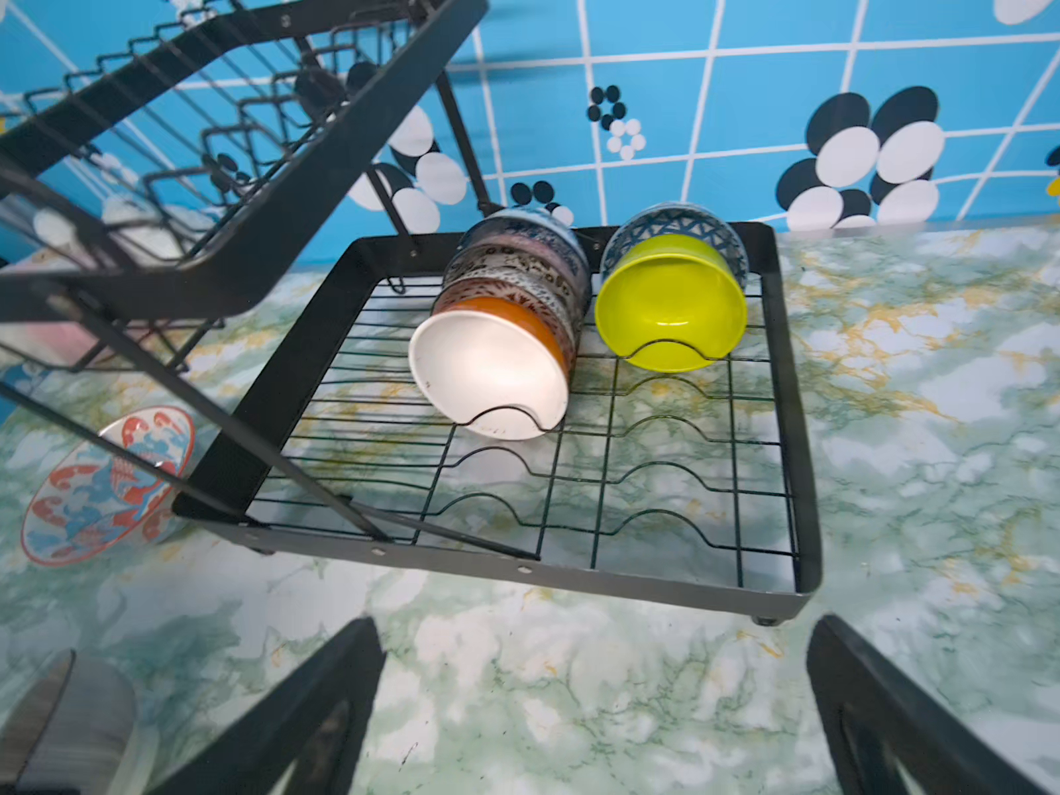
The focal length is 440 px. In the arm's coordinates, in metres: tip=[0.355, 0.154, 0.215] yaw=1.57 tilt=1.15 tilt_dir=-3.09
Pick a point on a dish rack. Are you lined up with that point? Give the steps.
Dish rack: pixel (660, 503)
Going straight down, the gripper lands at: (625, 727)
Offset right in the picture ≈ 0.033 m
Offset up in the picture ≈ 0.123 m
Picture right, in the arm's axes = (cos(yaw), sin(yaw)) = (cos(1.57), sin(1.57)) = (0.001, 1.000)
Picture up, in the arm's axes = (-sin(yaw), cos(yaw)) = (-1.000, 0.001)
Move = offset right * picture right + offset up * picture up = 0.033 * (0.001, 1.000) + 0.123 * (-1.000, 0.001) = (-0.123, 0.033) m
Target = tip + move = (0.355, 0.154) + (-0.123, 0.033) = (0.232, 0.187) m
Distance to move = sqrt((-0.123)^2 + 0.033^2) = 0.127 m
Lined up (within 0.02 m)? 0.127 >= 0.02, so no
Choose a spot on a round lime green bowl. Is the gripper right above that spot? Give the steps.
Round lime green bowl: pixel (669, 302)
Going straight down, the gripper lands at: (625, 727)
Offset right in the picture ≈ 0.055 m
Offset up in the picture ≈ 0.269 m
Picture right, in the arm's axes = (cos(yaw), sin(yaw)) = (cos(1.57), sin(1.57)) = (0.001, 1.000)
Picture up, in the arm's axes = (-sin(yaw), cos(yaw)) = (-1.000, 0.001)
Move = offset right * picture right + offset up * picture up = 0.055 * (0.001, 1.000) + 0.269 * (-1.000, 0.001) = (-0.269, 0.055) m
Target = tip + move = (0.355, 0.154) + (-0.269, 0.055) = (0.086, 0.209) m
Distance to move = sqrt((-0.269)^2 + 0.055^2) = 0.275 m
Lined up (within 0.02 m)? 0.275 >= 0.02, so no
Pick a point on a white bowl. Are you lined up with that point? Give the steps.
White bowl: pixel (479, 366)
Going straight down, the gripper lands at: (625, 727)
Offset right in the picture ≈ -0.104 m
Offset up in the picture ≈ 0.223 m
Picture right, in the arm's axes = (cos(yaw), sin(yaw)) = (cos(1.57), sin(1.57)) = (0.001, 1.000)
Picture up, in the arm's axes = (-sin(yaw), cos(yaw)) = (-1.000, 0.001)
Move = offset right * picture right + offset up * picture up = -0.104 * (0.001, 1.000) + 0.223 * (-1.000, 0.001) = (-0.223, -0.104) m
Target = tip + move = (0.355, 0.154) + (-0.223, -0.104) = (0.132, 0.050) m
Distance to move = sqrt((-0.223)^2 + (-0.104)^2) = 0.246 m
Lined up (within 0.02 m)? 0.246 >= 0.02, so no
